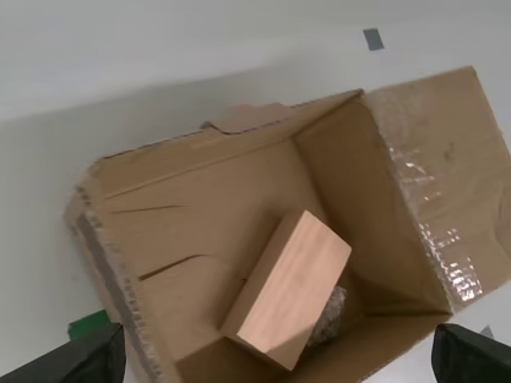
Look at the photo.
* **grip width for the block:** 2.6 in
* **physical length of the block:** 4.9 in
* **depth at the block:** 15.2 in
